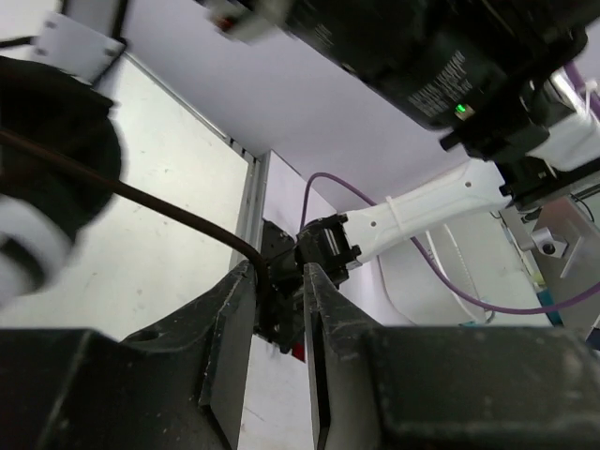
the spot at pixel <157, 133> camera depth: 0.514 m
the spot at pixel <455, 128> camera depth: 0.206 m
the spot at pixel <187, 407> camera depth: 0.061 m
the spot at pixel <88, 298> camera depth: 0.340 m
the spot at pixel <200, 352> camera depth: 0.066 m
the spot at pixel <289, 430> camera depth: 0.454 m
